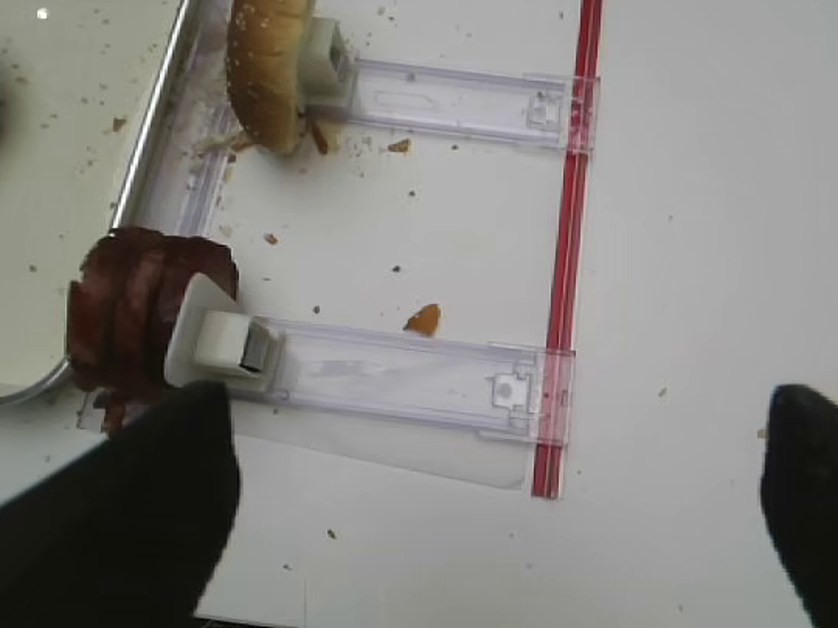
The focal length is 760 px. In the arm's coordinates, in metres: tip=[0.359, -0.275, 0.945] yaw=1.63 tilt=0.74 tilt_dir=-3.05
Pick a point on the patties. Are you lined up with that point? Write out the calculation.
Patties: pixel (132, 304)
Where the gripper would land if it went straight down: (511, 490)
Error right in the image ≈ -0.127 m
Error up in the image ≈ 0.057 m
Image right, in the arm's axes = (cos(yaw), sin(yaw)) = (cos(1.63), sin(1.63)) = (-0.059, 0.998)
Image up, in the arm's axes = (-sin(yaw), cos(yaw)) = (-0.998, -0.059)
Move = error right × image right + error up × image up = -0.127 × (-0.059, 0.998) + 0.057 × (-0.998, -0.059) = (-0.049, -0.130) m
Goal = tip + move = (0.359, -0.275) + (-0.049, -0.130) = (0.310, -0.405) m
Length of the move = √((-0.049)² + (-0.130)²) = 0.139 m
Lined up (within 0.02 m)? 0.139 ≥ 0.02, so no
